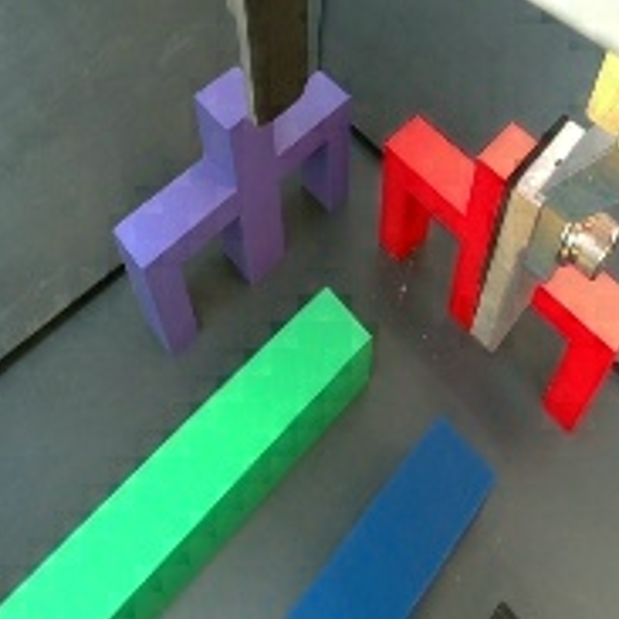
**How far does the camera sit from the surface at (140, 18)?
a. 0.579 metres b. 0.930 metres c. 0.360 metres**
c

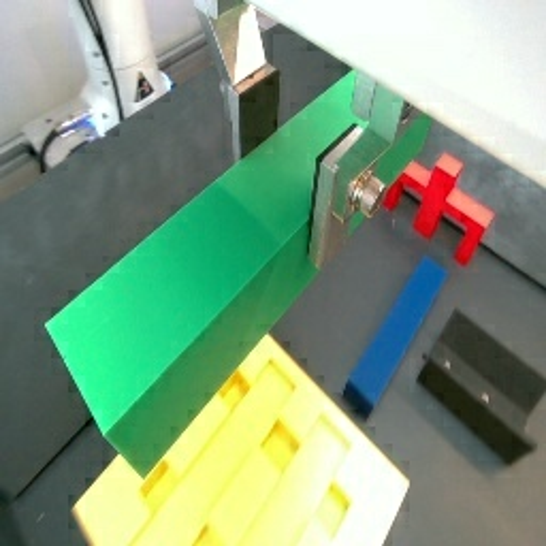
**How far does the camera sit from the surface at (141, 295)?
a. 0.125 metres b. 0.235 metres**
a

